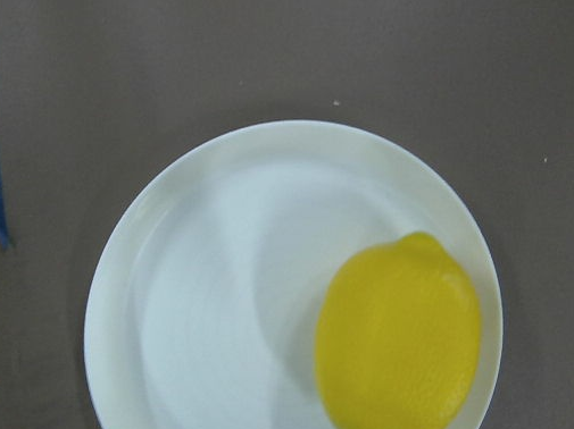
> Where in the image can you see a plate? (Use "can't see it" if it's out of view.)
194,351
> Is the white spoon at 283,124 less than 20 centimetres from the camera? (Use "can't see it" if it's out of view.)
can't see it
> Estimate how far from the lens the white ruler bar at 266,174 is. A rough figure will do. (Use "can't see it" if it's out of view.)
can't see it
